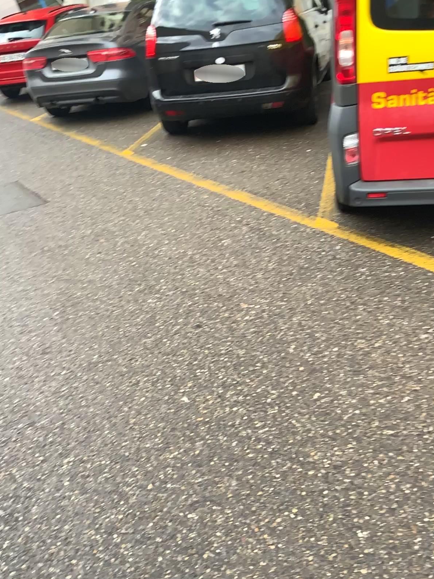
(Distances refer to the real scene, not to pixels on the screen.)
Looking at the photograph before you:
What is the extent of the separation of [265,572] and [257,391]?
86 centimetres

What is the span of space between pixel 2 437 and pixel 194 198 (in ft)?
9.32

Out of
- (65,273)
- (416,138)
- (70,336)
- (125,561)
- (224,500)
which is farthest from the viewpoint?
(65,273)

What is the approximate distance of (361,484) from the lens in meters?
1.92

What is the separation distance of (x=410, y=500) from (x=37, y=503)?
4.13 feet

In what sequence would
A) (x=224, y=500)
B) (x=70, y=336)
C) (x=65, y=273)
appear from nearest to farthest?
1. (x=224, y=500)
2. (x=70, y=336)
3. (x=65, y=273)

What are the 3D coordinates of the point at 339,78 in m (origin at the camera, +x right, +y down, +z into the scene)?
(0.65, -1.13, 3.15)

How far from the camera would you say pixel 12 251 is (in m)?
4.16

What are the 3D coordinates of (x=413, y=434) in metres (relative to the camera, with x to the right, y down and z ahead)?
(0.71, 0.53, 2.10)

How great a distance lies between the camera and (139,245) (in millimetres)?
4025

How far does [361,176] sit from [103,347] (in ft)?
5.69

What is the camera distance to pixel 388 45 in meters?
3.06

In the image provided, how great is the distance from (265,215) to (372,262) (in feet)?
3.59

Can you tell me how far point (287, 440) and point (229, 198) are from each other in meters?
2.81

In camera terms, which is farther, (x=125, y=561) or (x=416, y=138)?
(x=416, y=138)

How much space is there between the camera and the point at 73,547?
6.03ft

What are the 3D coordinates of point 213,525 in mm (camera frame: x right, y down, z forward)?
(-12, 757, 1849)

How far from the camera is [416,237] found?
11.9ft

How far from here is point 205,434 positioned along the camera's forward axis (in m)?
2.23

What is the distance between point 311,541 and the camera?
5.75 ft

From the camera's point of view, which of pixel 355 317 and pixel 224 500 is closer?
pixel 224 500

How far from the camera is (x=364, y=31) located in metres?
3.06

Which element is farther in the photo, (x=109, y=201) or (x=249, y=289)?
(x=109, y=201)
